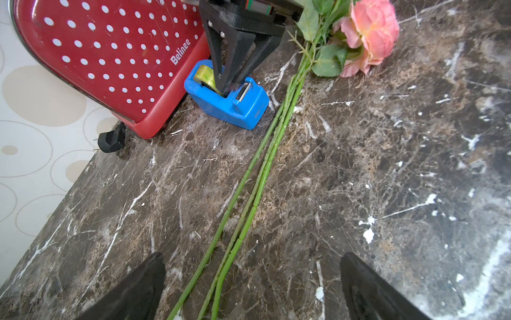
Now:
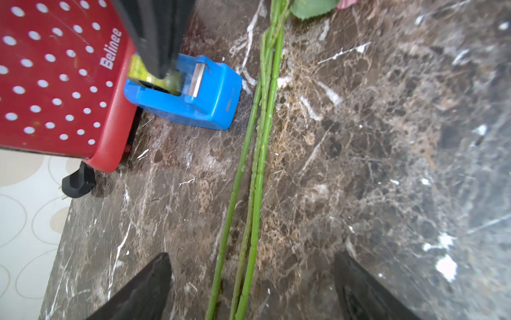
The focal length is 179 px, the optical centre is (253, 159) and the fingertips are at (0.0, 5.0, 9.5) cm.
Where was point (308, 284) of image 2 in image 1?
[285, 238]
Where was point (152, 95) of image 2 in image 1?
[206, 91]
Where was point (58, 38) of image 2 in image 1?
[152, 36]
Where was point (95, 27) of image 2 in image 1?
[176, 35]
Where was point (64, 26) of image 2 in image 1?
[158, 30]
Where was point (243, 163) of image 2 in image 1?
[258, 153]
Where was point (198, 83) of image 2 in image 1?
[244, 93]
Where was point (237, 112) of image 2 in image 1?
[261, 120]
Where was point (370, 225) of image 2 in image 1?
[332, 206]
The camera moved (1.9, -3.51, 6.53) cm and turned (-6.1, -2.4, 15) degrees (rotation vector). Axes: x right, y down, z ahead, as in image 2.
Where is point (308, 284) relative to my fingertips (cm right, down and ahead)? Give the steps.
Match in image 1: (285, 238)
Lens distortion: small
Without the rotation = (285, 238) rotated by (6.1, 2.4, -15) degrees = (308, 206)
Parallax in y = 206 - 284 = -78 px
Pixels from centre = 206 - 159 = 47 px
Depth = (focal length * move down - pixels from centre * move ahead) / parallax = (179 * (-3.51) - 47 * 6.53) / (-78) = (-628.29 - 306.91) / (-78) = -935.2 / (-78) = 12.0 cm
Right of the camera ~ 3.7 cm
Down from the camera ~ 7.8 cm
From the fingertips = (right, down, depth) - fingertips = (3.7, 7.8, 12.0) - (0.0, 5.0, 9.5) = (3.7, 2.8, 2.5) cm
Between the fingers? no
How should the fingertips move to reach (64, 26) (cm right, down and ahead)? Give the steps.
Match in image 1: (158, 30)
Lens distortion: small, but non-square pixels can throw off triangulation
Depth by eye ~ 17.3 cm
Right of the camera ~ -18.4 cm
Down from the camera ~ -12.1 cm
From the fingertips = (right, down, depth) - fingertips = (-18.4, -12.1, 17.3) - (0.0, 5.0, 9.5) = (-18.4, -17.1, 7.8) cm
Between the fingers? no
